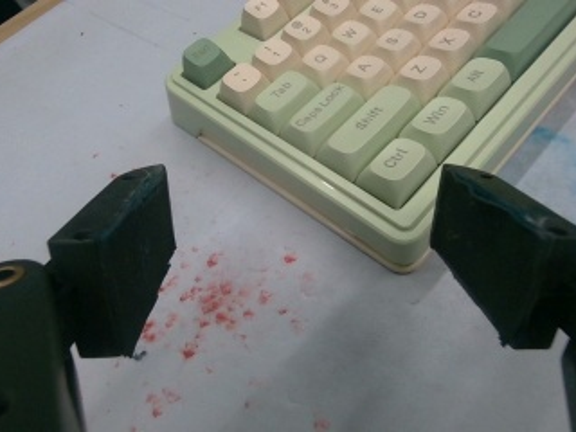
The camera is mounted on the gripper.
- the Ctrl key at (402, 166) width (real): 2 cm.
